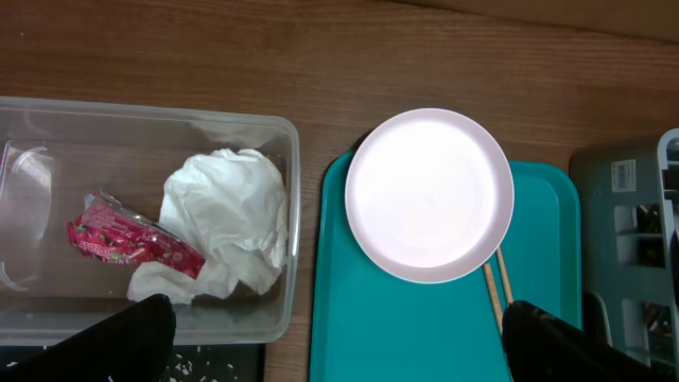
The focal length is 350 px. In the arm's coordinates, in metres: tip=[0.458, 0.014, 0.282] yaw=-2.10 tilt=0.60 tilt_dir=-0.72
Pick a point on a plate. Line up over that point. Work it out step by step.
Plate: pixel (430, 196)
Where the gripper would land: (305, 257)
Gap right in the picture: about 0.138 m
Gap up in the picture: about 0.069 m
Picture right, in the arm's axes = (cos(yaw), sin(yaw)) = (cos(-2.10), sin(-2.10)) = (-0.505, -0.863)
Picture up, in the arm's axes = (-sin(yaw), cos(yaw)) = (0.863, -0.505)
Move = gap right * picture right + gap up * picture up = 0.138 * (-0.505, -0.863) + 0.069 * (0.863, -0.505) = (-0.010, -0.154) m
Goal = tip + move = (0.458, 0.014) + (-0.010, -0.154) = (0.448, -0.140) m
Distance to move = sqrt((-0.010)^2 + (-0.154)^2) = 0.154 m
Lined up before moving (within 0.02 m)? 0.154 >= 0.02, so no
